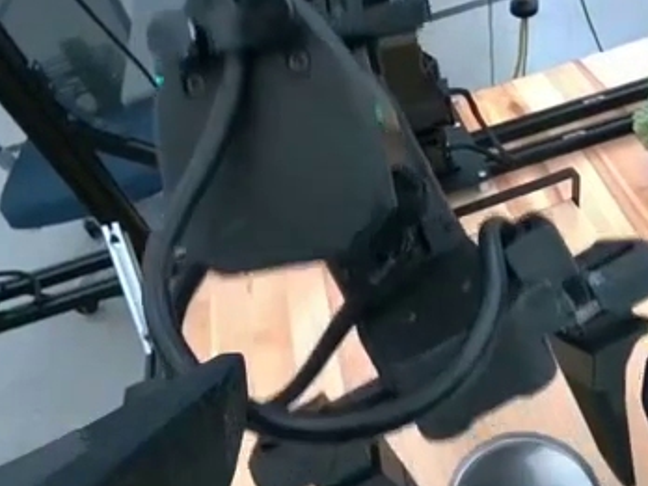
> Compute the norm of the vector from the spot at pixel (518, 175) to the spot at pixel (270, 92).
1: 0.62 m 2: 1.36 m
1
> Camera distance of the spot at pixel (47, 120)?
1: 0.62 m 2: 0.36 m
1
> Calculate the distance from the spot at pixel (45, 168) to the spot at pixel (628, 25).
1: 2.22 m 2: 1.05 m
1
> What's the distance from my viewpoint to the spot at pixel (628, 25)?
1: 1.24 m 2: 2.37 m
2
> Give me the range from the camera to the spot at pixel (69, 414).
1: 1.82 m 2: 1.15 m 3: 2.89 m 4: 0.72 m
1
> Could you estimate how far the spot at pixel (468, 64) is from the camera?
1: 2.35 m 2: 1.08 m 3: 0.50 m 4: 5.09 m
1
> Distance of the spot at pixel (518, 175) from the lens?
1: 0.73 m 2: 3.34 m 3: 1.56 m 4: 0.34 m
1
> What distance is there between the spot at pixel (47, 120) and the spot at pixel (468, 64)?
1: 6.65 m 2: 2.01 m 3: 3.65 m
2
